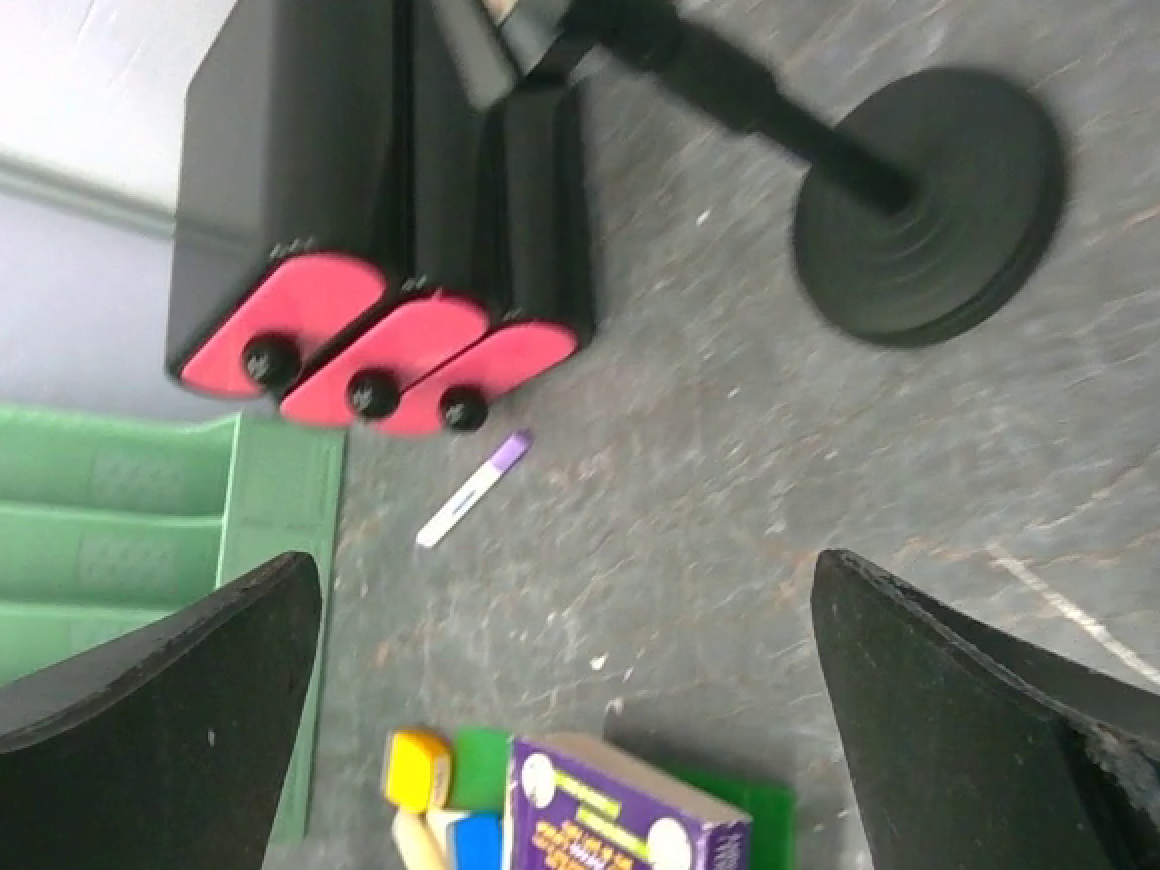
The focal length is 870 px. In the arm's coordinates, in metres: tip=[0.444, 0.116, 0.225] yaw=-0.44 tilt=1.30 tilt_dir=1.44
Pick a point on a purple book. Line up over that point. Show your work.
Purple book: at (629, 845)
Spot straight below the gripper: (1051, 634)
Error right in the picture ≈ -0.150 m
Error up in the picture ≈ -0.074 m
Picture right, in the arm's axes = (cos(yaw), sin(yaw)) = (cos(-0.44), sin(-0.44)) = (0.905, -0.426)
Picture up, in the arm's axes = (-sin(yaw), cos(yaw)) = (0.426, 0.905)
Move = error right * picture right + error up * picture up = -0.150 * (0.905, -0.426) + (-0.074) * (0.426, 0.905) = (-0.167, -0.003) m
Target = tip + move = (0.444, 0.116) + (-0.167, -0.003) = (0.277, 0.113) m
Length of the move = sqrt((-0.167)^2 + (-0.003)^2) = 0.167 m
Lined up before moving (within 0.02 m)? 0.167 >= 0.02, so no
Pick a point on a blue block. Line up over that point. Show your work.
Blue block: at (475, 835)
Spot straight below the gripper: (1051, 634)
Error right in the picture ≈ -0.294 m
Error up in the picture ≈ -0.087 m
Picture right, in the arm's axes = (cos(yaw), sin(yaw)) = (cos(-0.44), sin(-0.44)) = (0.905, -0.426)
Picture up, in the arm's axes = (-sin(yaw), cos(yaw)) = (0.426, 0.905)
Move = error right * picture right + error up * picture up = -0.294 * (0.905, -0.426) + (-0.087) * (0.426, 0.905) = (-0.303, 0.047) m
Target = tip + move = (0.444, 0.116) + (-0.303, 0.047) = (0.141, 0.163) m
Length of the move = sqrt((-0.303)^2 + 0.047^2) = 0.307 m
Lined up before moving (within 0.02 m)? 0.307 >= 0.02, so no
